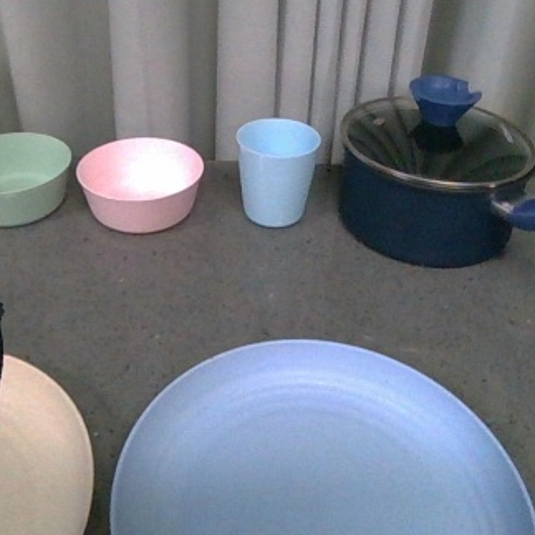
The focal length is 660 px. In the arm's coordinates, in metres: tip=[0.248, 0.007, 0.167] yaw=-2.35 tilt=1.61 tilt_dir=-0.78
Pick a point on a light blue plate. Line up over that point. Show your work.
Light blue plate: pixel (294, 454)
Where the gripper would land: below the picture
Gap right in the picture: about 0.032 m
Gap up in the picture: about 0.199 m
Picture right, in the arm's axes = (cos(yaw), sin(yaw)) = (cos(-2.35), sin(-2.35)) = (-0.703, -0.711)
Picture up, in the arm's axes = (-sin(yaw), cos(yaw)) = (0.711, -0.703)
Move = gap right * picture right + gap up * picture up = 0.032 * (-0.703, -0.711) + 0.199 * (0.711, -0.703) = (0.119, -0.163) m
New position = tip + move = (0.248, 0.007) + (0.119, -0.163) = (0.367, -0.156) m
Distance to move = sqrt(0.119^2 + (-0.163)^2) = 0.202 m
Lined up to begin with (within 0.02 m)? 0.202 >= 0.02, so no
